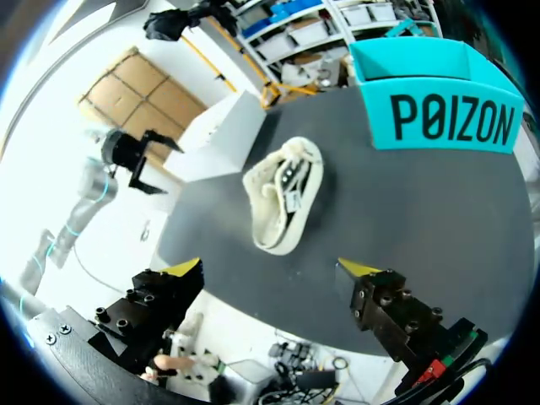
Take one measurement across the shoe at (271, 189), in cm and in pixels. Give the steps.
Actual size ≈ 13.4 cm
Edges: (243, 179), (311, 204)
Size in pixels = √((311 − 243)² + (204 − 179)²) = 72 px
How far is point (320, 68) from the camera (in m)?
1.46
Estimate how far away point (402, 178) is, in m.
0.26
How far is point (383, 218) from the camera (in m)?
0.25
